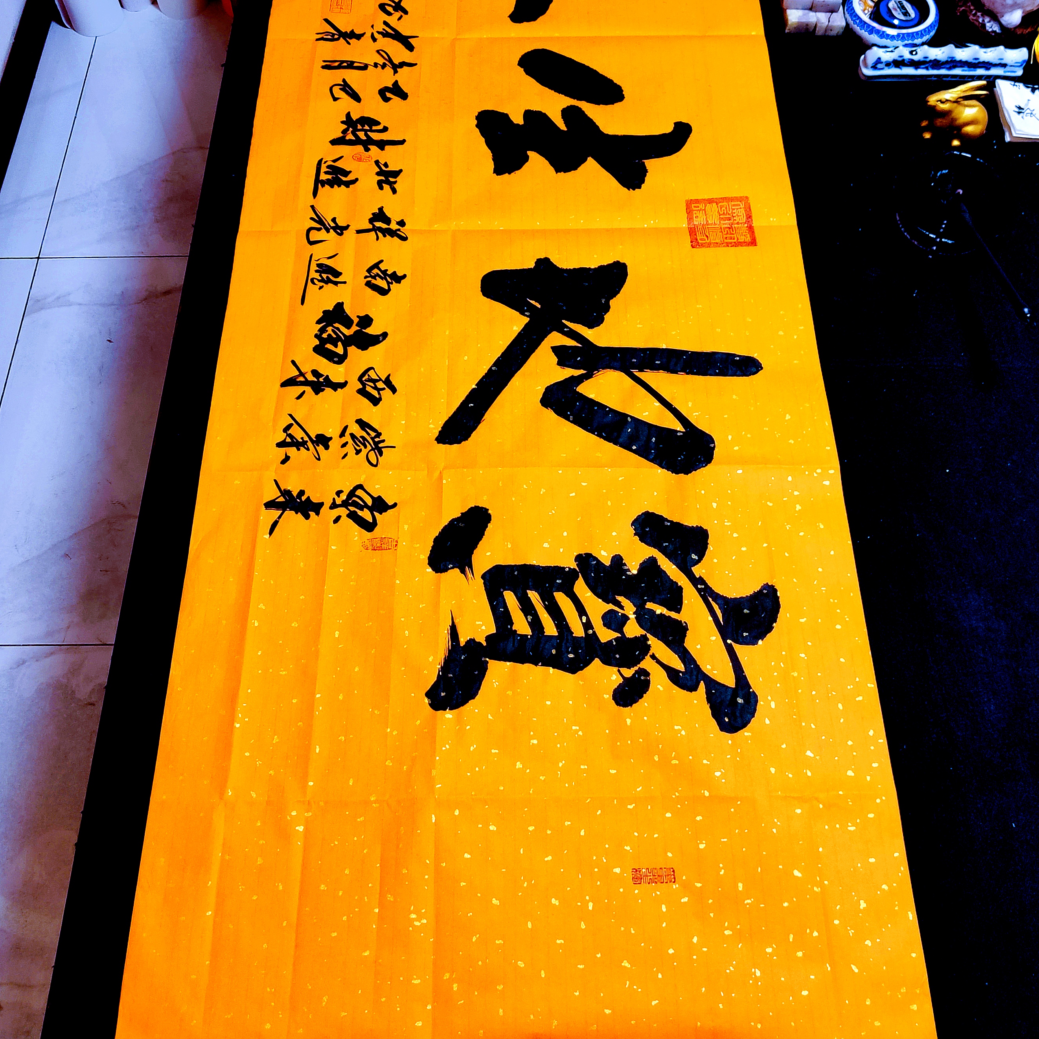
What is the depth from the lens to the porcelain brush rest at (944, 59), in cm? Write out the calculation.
Edge pixels: (859, 63), (1027, 59)
Physical size parallel to the image plane ≈ 23.2 cm
Size in the image = √((1027 - 859)² + (63 - 59)²) = 168 px
Focal length ≈ 1180 px
Distance = focal length · physical size / size in the image = 1180 · 23.2 / 168 = 163.0 cm
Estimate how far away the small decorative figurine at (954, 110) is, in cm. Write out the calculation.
Edge pixels: (920, 125), (987, 125)
Physical size parallel to the image plane ≈ 8.6 cm
Size in the image = 987 - 920 = 67 px
Distance = focal length · physical size / size in the image = 1180 · 8.6 / 67 = 151.5 cm
